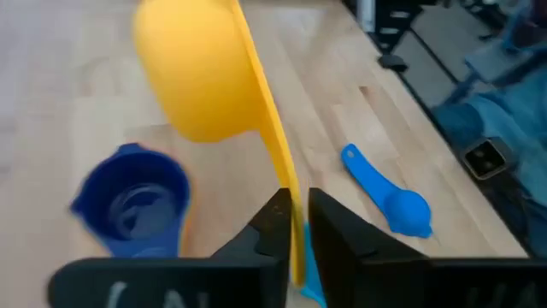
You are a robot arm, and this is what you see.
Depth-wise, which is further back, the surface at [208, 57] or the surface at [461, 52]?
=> surface at [461, 52]
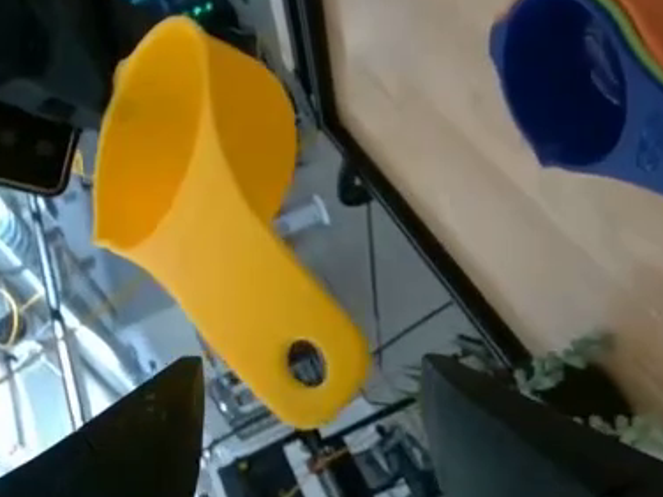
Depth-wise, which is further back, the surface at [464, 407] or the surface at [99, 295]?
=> surface at [99, 295]
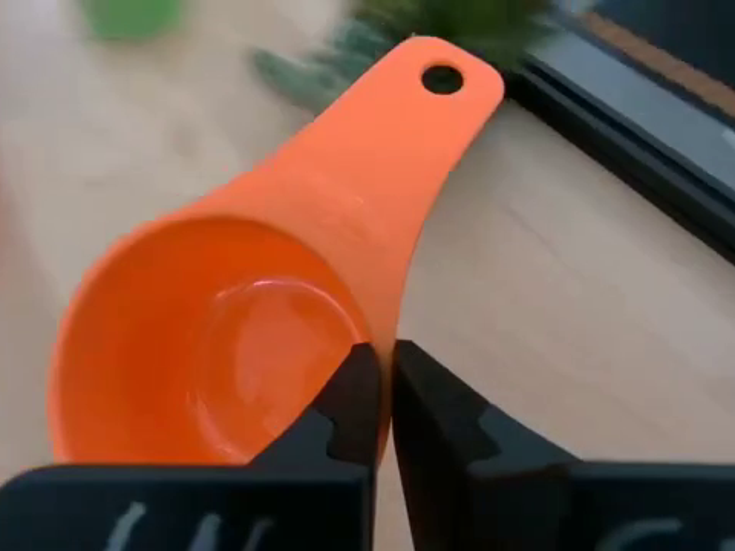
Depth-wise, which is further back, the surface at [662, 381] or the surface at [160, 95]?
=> surface at [160, 95]
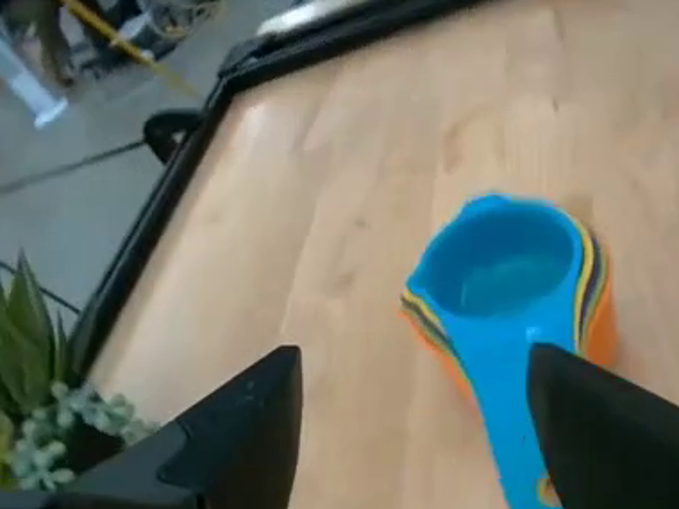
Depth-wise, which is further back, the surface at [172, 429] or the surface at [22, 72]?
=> surface at [22, 72]
